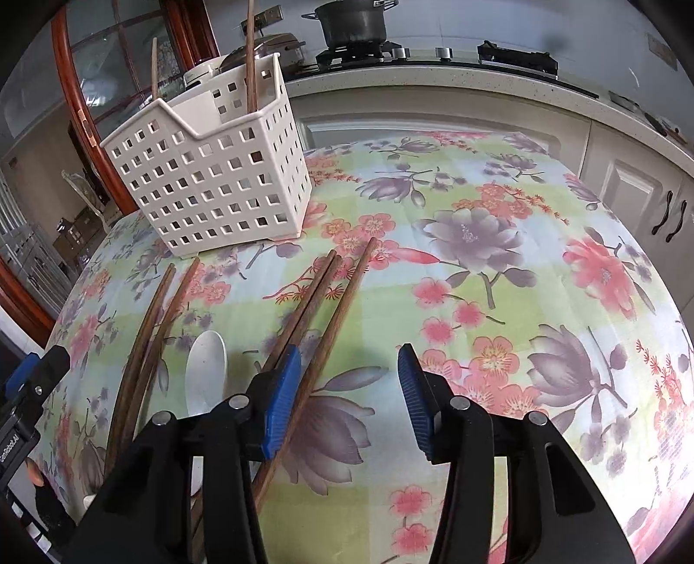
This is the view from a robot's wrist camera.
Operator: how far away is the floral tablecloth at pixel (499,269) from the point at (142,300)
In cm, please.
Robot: approx. 31.2 cm
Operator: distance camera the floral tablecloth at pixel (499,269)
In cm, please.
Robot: approx. 15.9 cm
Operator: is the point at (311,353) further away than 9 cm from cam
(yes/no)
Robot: yes
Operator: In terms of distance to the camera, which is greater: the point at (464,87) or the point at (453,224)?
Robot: the point at (464,87)
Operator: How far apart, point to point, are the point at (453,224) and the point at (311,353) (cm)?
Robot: approx. 14.2 cm
